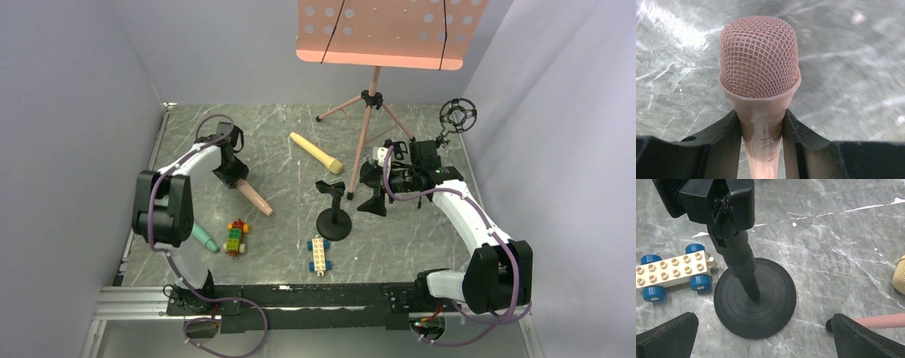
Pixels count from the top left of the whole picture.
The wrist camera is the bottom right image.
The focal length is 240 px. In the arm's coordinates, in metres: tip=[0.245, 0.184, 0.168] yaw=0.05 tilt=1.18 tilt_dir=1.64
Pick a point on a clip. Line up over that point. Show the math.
Clip: at (702, 190)
Going straight down, the gripper lands at: (774, 343)
Error right in the picture ≈ -0.023 m
Error up in the picture ≈ 0.047 m
Picture right, in the arm's axes = (cos(yaw), sin(yaw)) = (cos(0.05), sin(0.05)) = (0.999, 0.050)
Picture up, in the arm's axes = (-sin(yaw), cos(yaw)) = (-0.050, 0.999)
Move = error right × picture right + error up × picture up = -0.023 × (0.999, 0.050) + 0.047 × (-0.050, 0.999) = (-0.025, 0.046) m
New position = tip + move = (0.245, 0.184) + (-0.025, 0.046) = (0.220, 0.230) m
Length of the move = √((-0.025)² + 0.046²) = 0.052 m
Already lined up (within 0.02 m)? 0.052 ≥ 0.02, so no
